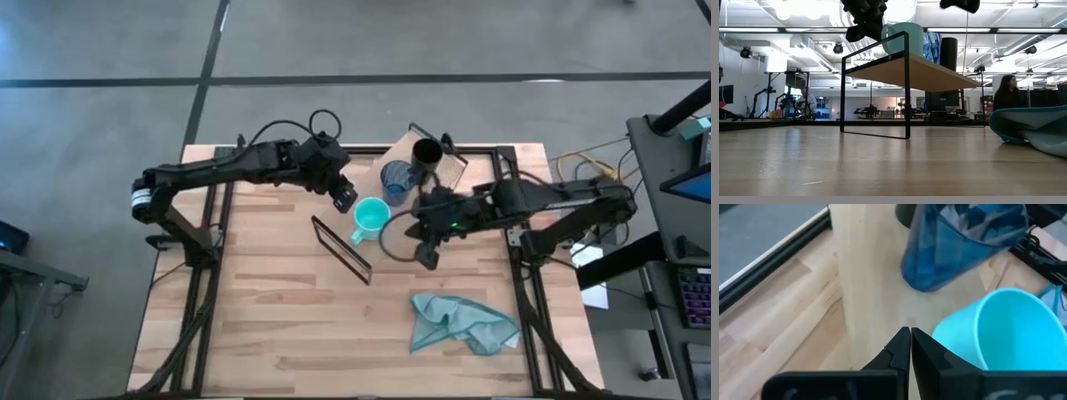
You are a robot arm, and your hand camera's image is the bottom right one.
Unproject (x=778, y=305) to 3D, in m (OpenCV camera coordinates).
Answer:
(-0.216, 0.002, 0.325)

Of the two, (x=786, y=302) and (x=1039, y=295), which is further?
(x=1039, y=295)

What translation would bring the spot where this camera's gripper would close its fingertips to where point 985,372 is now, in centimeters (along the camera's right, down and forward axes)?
(0.8, -0.5, -7.4)

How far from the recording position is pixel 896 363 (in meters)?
0.063

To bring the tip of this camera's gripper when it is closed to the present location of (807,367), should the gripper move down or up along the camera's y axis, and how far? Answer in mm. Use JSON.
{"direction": "down", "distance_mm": 91}

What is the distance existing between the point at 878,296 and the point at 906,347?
5.54 inches

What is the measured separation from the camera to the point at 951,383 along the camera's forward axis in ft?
0.162

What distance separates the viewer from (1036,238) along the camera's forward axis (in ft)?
1.592

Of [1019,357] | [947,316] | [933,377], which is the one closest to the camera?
[933,377]

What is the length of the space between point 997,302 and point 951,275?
0.051 m

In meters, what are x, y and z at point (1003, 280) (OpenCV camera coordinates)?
(0.290, -0.064, 0.467)

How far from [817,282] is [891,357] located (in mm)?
334

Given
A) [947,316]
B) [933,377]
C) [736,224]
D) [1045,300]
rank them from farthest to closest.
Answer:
1. [736,224]
2. [1045,300]
3. [947,316]
4. [933,377]

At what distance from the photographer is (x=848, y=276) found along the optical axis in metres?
0.212

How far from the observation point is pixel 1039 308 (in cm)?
14.7

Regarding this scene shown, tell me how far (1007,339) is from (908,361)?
5.82 inches

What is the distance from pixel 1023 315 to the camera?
155mm

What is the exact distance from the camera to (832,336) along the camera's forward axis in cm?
32.8

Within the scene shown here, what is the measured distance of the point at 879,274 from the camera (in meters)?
0.223

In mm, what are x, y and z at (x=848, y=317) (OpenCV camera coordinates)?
(-51, 14, 196)

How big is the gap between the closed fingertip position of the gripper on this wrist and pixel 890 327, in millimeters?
95

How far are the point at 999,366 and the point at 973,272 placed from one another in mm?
136

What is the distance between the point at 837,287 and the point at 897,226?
0.180 m

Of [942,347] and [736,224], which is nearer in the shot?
[942,347]

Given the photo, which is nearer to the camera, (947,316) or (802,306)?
(947,316)

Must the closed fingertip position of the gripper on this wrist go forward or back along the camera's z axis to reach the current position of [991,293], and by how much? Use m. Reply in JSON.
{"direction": "forward", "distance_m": 0.022}

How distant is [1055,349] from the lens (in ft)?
0.464
